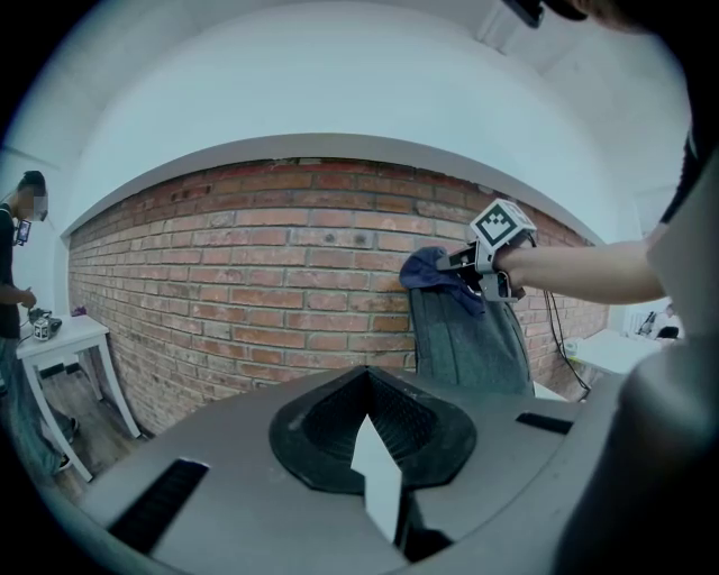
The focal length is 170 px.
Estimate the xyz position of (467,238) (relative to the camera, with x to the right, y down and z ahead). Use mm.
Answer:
(346, -152, 484)

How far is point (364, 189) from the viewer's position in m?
0.451

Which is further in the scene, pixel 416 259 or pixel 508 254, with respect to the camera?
pixel 416 259

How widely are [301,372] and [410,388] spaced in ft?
1.564

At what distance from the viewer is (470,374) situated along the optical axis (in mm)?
237

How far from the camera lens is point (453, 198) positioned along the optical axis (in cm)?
47.3

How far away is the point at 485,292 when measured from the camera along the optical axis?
0.254 meters

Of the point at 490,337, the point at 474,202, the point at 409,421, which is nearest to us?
the point at 409,421

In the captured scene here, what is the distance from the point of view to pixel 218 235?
0.421m

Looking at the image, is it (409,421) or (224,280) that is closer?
(409,421)

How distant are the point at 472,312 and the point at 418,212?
1.058 ft

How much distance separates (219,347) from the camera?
1.414 feet

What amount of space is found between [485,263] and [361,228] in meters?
0.325

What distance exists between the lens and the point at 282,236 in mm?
439

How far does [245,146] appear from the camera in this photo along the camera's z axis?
31.2cm

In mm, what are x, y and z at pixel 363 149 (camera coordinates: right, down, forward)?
(6, -348, 364)

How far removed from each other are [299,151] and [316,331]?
49.8cm

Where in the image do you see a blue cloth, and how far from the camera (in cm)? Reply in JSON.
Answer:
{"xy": [433, 273], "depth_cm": 34.8}
